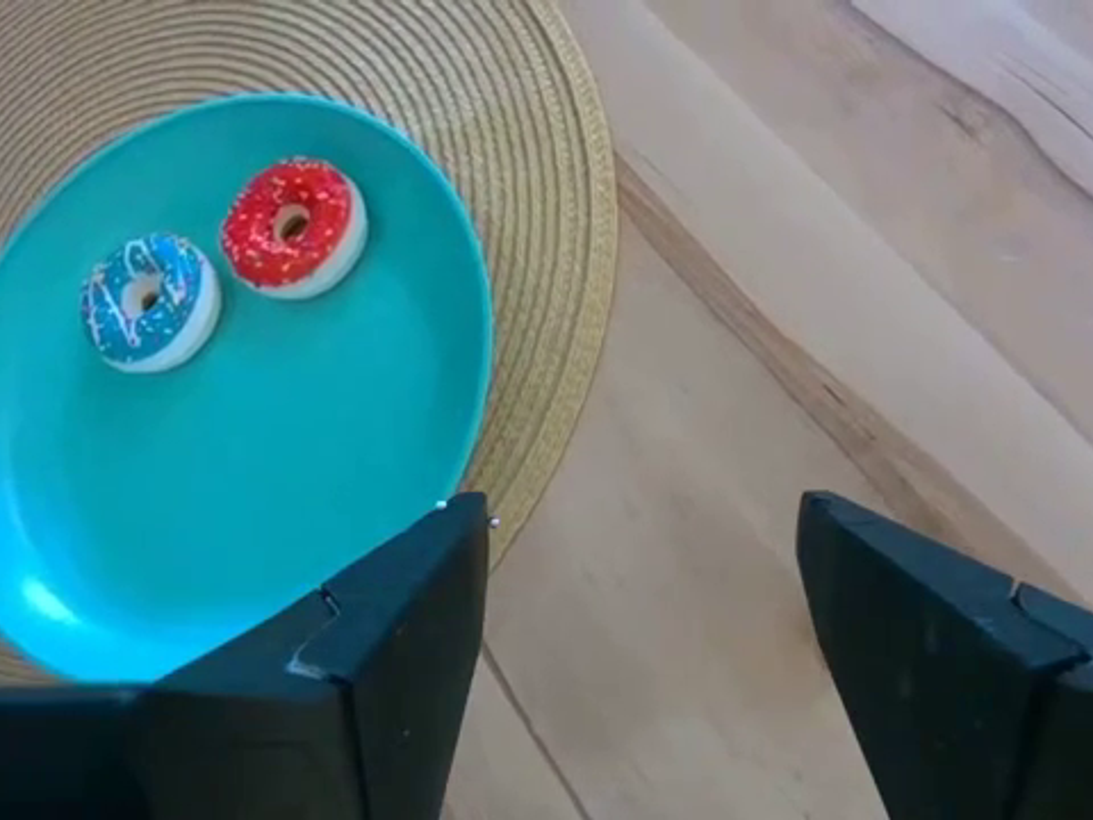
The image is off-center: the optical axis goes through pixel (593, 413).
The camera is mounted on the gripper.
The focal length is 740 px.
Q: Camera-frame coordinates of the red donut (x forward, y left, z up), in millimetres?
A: (248, 98, 62)
